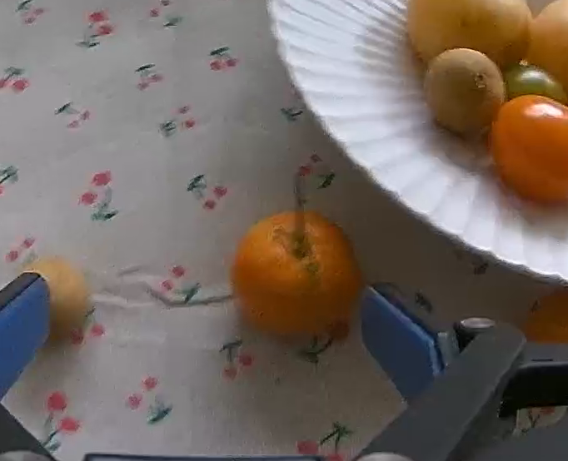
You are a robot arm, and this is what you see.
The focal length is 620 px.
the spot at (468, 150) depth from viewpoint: 8.0 in
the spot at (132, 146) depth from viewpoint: 8.6 in
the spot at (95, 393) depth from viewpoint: 7.2 in
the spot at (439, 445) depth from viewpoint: 2.8 in
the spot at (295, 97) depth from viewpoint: 9.2 in
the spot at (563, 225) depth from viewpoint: 7.2 in
